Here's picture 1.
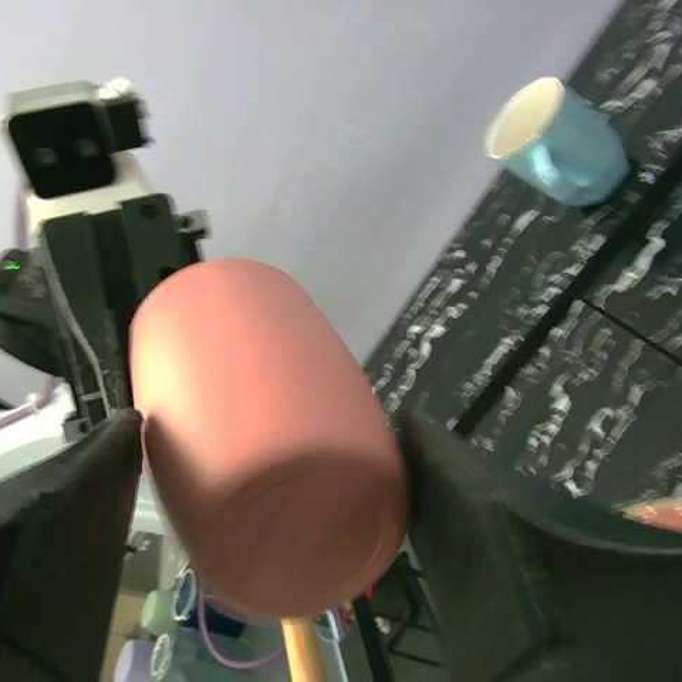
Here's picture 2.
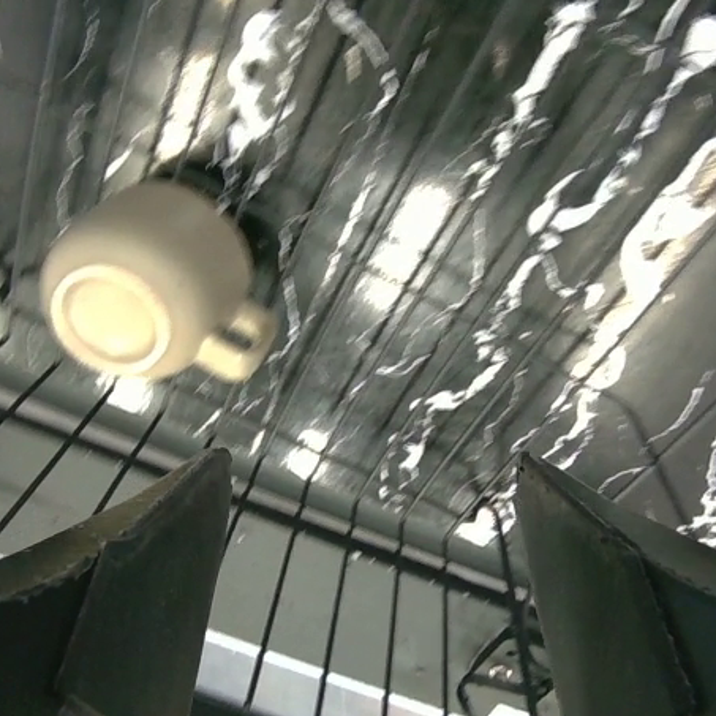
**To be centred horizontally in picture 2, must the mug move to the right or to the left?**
Right

